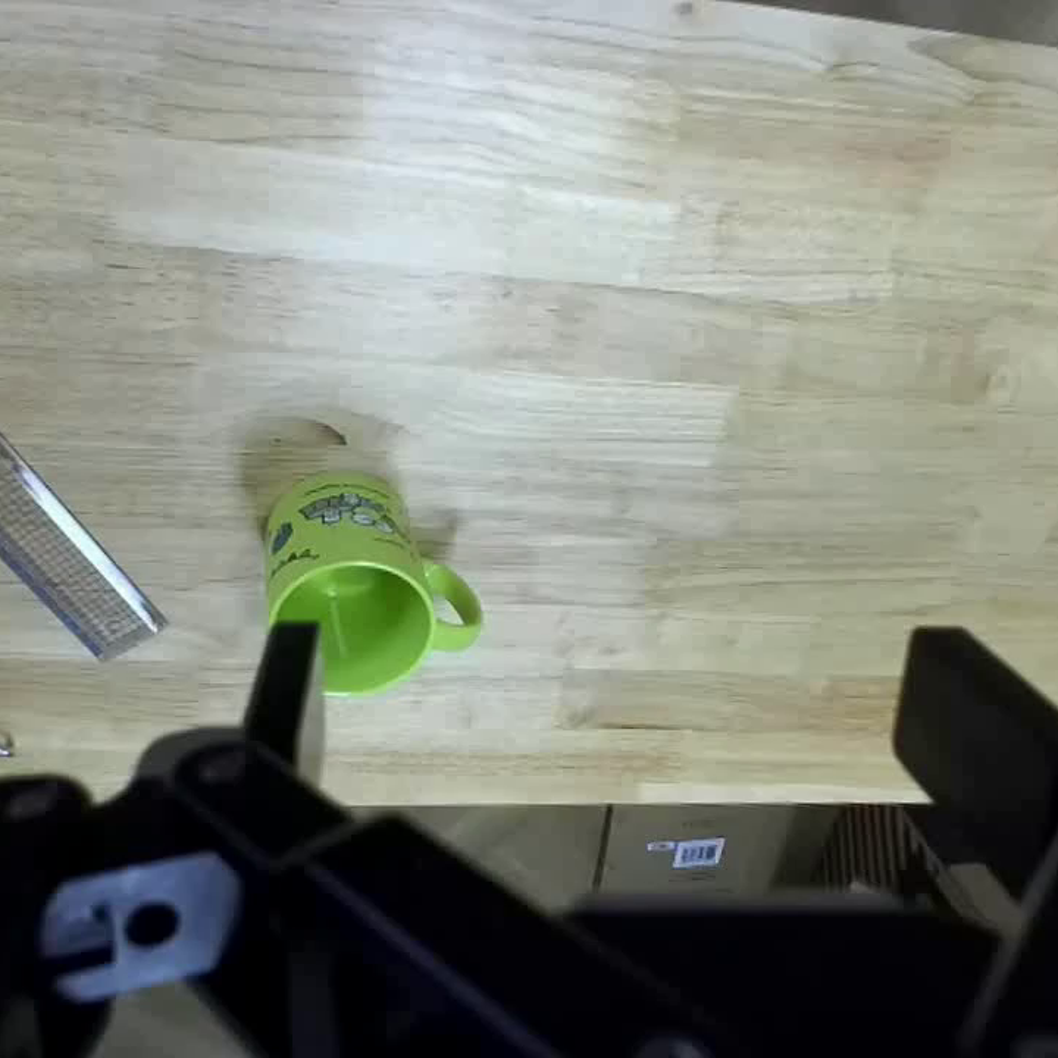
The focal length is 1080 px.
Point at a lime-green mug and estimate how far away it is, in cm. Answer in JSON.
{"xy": [387, 612], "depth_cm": 60.3}
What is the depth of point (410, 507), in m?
0.619
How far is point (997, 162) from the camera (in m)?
0.560
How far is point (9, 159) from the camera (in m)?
0.493
